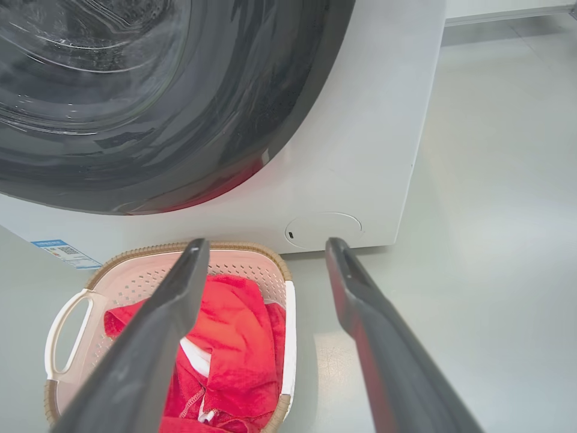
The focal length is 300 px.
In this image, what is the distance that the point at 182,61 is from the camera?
9.73 inches

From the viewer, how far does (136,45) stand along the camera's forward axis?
25.7cm

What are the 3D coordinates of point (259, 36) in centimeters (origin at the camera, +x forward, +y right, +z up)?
(21.9, -2.1, 12.8)

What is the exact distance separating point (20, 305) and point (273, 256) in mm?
611

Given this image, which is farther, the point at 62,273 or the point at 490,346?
the point at 62,273

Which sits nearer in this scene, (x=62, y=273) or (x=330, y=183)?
(x=330, y=183)

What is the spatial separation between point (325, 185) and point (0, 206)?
45.9 centimetres

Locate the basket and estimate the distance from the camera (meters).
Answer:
(133, 282), 0.427 meters

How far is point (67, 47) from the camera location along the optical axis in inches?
10.47

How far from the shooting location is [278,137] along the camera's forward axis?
0.28m

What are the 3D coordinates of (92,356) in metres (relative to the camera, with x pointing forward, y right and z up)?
(0.363, -0.257, -0.184)

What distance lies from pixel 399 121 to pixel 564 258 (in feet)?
1.22

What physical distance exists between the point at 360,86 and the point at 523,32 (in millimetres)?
902

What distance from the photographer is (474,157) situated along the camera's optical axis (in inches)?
23.91

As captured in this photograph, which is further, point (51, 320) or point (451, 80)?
point (451, 80)

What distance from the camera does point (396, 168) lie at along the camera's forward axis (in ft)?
1.19

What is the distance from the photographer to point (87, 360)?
0.36 meters

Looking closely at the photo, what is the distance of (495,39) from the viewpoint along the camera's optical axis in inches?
33.41
